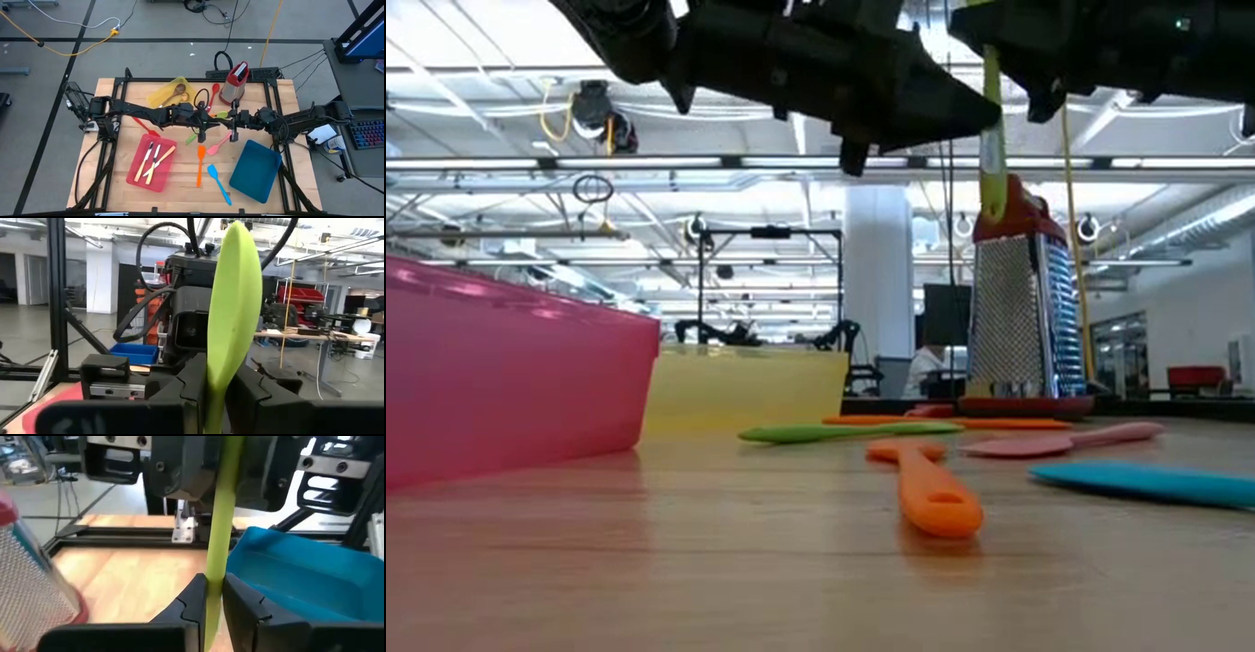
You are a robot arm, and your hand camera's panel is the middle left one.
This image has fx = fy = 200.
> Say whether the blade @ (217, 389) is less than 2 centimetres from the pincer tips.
nope
